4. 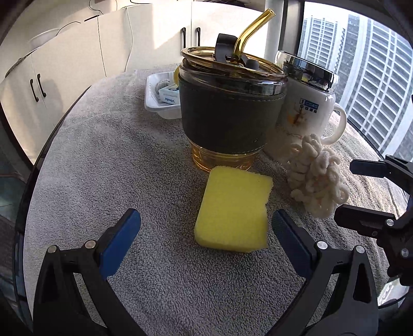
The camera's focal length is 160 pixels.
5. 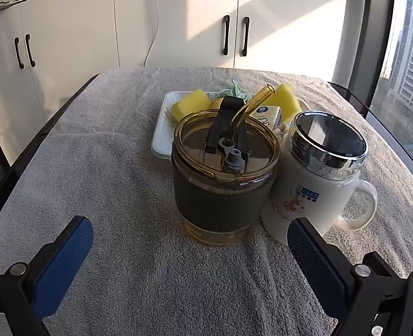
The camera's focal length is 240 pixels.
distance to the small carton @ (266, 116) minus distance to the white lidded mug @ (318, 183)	17.0 cm
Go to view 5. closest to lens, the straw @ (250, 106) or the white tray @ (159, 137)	the straw
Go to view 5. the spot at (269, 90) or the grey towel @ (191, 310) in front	the spot at (269, 90)
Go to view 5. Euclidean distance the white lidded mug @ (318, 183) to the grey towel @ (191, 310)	15.1 cm
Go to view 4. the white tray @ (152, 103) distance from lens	20.6 cm
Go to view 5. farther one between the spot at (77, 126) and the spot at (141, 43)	the spot at (141, 43)
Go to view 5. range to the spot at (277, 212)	21.8 cm
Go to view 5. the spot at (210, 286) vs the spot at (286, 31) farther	the spot at (286, 31)
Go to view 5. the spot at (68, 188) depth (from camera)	27.3 cm
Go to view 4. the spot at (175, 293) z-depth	8.6 cm
